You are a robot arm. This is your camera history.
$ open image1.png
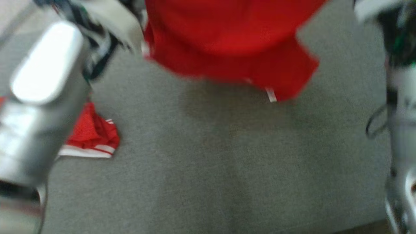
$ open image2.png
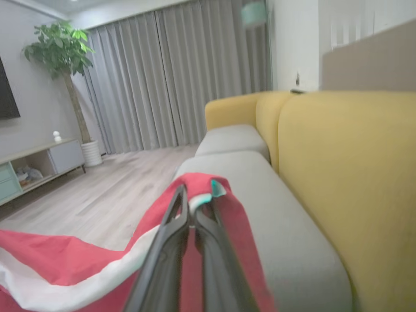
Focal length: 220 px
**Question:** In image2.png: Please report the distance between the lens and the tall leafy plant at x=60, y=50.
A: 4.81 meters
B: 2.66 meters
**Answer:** B

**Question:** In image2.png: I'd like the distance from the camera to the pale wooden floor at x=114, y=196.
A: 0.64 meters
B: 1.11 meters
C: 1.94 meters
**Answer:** C

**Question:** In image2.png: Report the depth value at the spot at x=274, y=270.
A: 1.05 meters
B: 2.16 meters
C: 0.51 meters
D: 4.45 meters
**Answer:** C

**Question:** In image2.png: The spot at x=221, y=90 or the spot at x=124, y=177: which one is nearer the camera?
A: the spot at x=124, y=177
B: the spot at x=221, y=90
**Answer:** A

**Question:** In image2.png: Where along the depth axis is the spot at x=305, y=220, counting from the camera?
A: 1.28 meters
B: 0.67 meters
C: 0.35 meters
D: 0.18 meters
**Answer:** B

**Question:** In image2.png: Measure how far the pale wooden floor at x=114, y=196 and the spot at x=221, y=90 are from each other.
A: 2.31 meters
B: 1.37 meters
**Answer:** A

